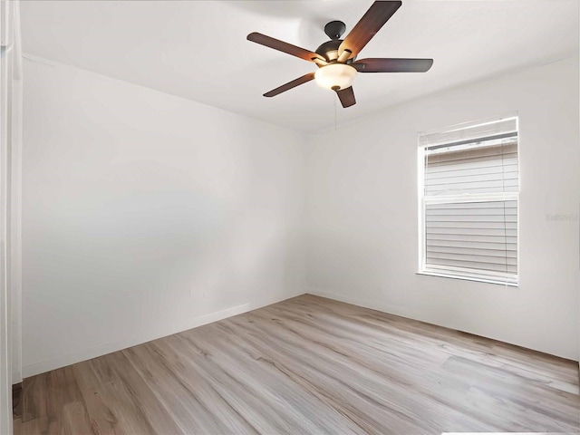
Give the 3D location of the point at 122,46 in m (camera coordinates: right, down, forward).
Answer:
(-1.28, -1.31, 2.19)

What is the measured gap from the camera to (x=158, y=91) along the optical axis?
2.94 m

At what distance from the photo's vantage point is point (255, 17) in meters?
1.88

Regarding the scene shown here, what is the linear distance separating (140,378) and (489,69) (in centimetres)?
399

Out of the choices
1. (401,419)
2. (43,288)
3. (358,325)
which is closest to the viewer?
(401,419)

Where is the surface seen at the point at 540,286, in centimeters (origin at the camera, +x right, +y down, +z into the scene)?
(225, 62, 256)

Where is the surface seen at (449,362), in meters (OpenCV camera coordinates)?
(1.35, 1.23, 2.41)

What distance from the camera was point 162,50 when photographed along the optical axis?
2238mm

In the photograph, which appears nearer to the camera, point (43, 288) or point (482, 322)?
point (43, 288)

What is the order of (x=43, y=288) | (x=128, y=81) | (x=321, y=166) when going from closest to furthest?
(x=43, y=288) → (x=128, y=81) → (x=321, y=166)

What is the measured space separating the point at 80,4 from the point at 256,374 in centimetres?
281

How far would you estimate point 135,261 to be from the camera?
279cm

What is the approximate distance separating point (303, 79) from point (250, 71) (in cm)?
70

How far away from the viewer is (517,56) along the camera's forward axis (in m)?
2.40

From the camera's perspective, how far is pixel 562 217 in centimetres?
245

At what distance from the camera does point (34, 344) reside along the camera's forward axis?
89.5 inches

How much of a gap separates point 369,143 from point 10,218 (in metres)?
3.65

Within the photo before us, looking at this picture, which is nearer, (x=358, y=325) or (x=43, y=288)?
(x=43, y=288)

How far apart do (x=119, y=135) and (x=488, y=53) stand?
10.8 ft

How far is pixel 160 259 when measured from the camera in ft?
9.73

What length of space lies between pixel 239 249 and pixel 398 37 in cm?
275

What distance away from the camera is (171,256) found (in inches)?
120

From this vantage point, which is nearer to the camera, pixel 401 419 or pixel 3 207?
pixel 3 207
